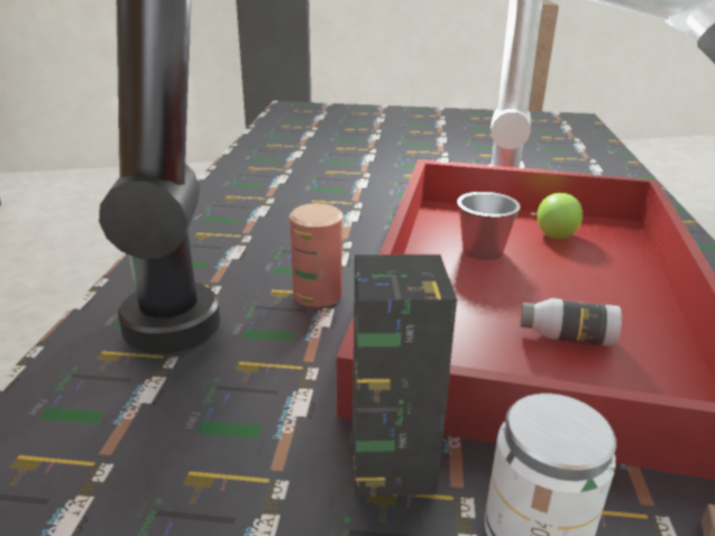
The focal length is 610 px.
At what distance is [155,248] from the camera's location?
640mm

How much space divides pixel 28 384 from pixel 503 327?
542mm

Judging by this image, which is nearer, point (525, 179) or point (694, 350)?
point (694, 350)

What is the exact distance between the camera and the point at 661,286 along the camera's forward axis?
2.764 feet

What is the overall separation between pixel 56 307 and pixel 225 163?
1169 millimetres

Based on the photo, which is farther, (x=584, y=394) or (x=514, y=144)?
(x=514, y=144)

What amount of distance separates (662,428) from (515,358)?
188 mm

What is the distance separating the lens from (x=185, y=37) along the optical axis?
0.58m

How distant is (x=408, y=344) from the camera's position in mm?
446

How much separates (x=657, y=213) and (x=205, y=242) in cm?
70.5

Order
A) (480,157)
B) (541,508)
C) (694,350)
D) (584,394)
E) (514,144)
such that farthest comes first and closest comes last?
(480,157), (514,144), (694,350), (584,394), (541,508)

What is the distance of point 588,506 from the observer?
16.52 inches

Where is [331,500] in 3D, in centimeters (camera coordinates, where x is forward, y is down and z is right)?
(51.7, 19.9, -2.2)

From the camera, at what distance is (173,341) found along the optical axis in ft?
2.25

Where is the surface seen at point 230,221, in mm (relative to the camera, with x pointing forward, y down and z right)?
(1022, -79, -214)

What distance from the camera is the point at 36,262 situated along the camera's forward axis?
2381 millimetres

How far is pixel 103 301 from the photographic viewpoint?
0.79 metres
